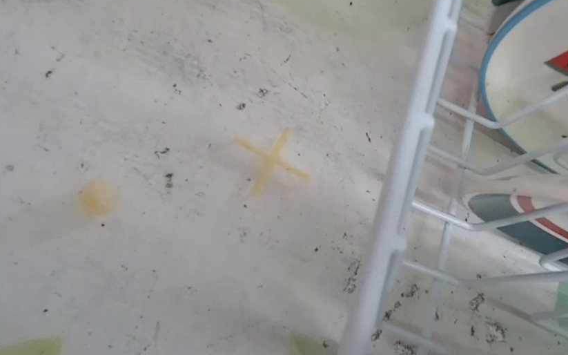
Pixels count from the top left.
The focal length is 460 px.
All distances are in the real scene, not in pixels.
Find the distance between point 268,329 and point 212,150. Answer in a sentence.
Answer:
In the real scene, point 268,329 and point 212,150 are separated by 7.0 centimeters, point to point.
Depth estimate for point 358,103, please. Tell me briefly.
Answer:
In camera coordinates, point 358,103 has a depth of 22.3 centimeters.
What's the distance to point 212,150 from the camera position? Answer in a sentence.
Answer:
As far as I can tell, point 212,150 is 20.3 centimeters from the camera.
